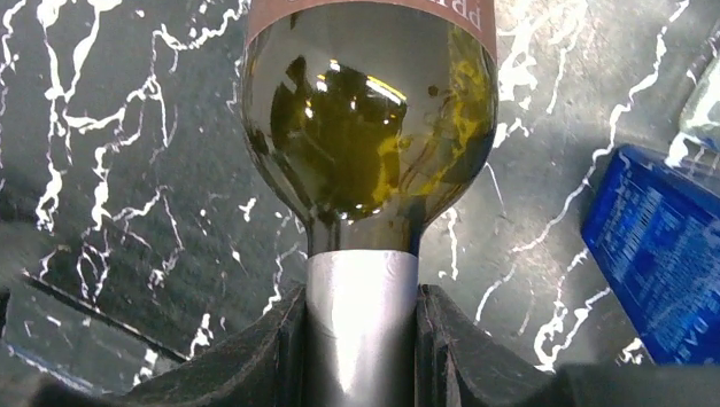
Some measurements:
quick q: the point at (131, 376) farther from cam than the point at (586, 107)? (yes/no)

yes

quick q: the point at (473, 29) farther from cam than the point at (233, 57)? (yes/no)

no

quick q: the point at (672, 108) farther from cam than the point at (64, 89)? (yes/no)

no

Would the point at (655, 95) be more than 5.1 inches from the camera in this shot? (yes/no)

yes

